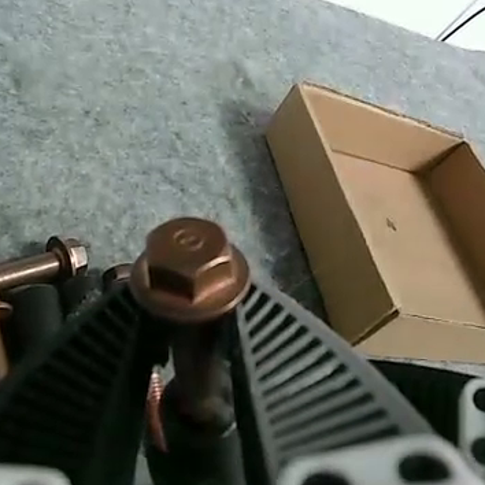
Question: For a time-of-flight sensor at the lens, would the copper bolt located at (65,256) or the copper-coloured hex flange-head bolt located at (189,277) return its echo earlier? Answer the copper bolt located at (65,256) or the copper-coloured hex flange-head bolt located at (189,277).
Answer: the copper-coloured hex flange-head bolt

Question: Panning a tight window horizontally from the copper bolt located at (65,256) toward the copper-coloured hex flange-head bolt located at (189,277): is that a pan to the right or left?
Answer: right

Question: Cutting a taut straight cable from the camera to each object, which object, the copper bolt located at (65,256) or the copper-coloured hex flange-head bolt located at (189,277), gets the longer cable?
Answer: the copper bolt

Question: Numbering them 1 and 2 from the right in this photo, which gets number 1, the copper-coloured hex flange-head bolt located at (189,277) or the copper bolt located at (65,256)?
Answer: the copper-coloured hex flange-head bolt

